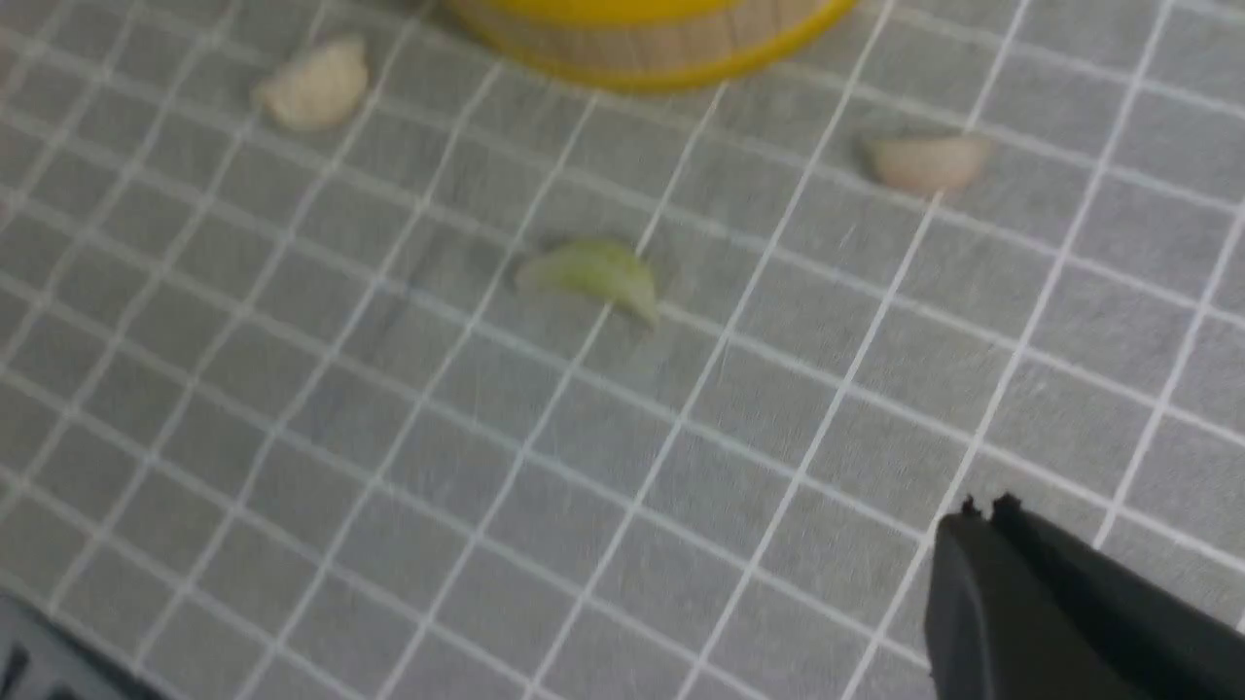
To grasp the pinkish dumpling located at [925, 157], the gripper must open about 0.9 in.
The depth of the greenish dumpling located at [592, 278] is 13.3 in.
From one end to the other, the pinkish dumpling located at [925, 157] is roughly 1.6 in.
